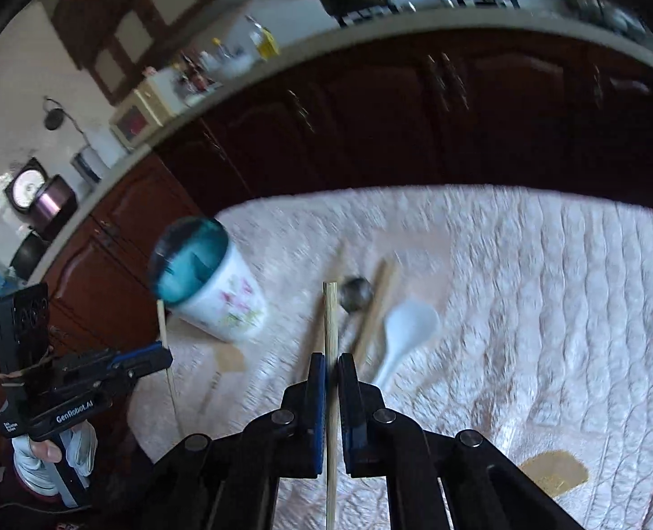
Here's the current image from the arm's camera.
How far back from the lens is the white spoon seen at (406, 332)? Approx. 26.7 cm
depth of the quilted table cloth seen at (547, 287) Approx. 22.0 cm
How far back from the lens is point (240, 166)? Approx. 100.0 cm
Would point (416, 450) be farther from the viewpoint than the metal spoon seen at (356, 295)? Return a boolean. False
